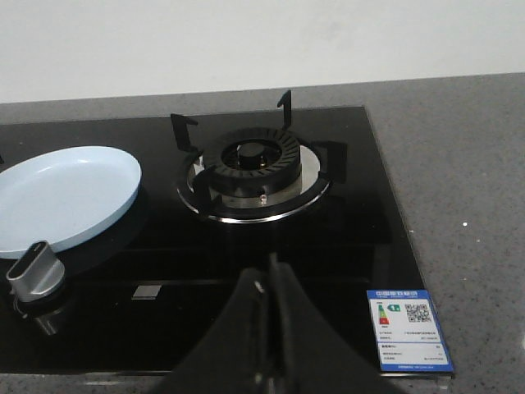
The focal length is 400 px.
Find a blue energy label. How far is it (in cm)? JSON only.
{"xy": [408, 331], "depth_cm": 28.8}
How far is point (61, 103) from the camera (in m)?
0.708
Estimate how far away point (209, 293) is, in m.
0.331
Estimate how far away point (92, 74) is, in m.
0.696
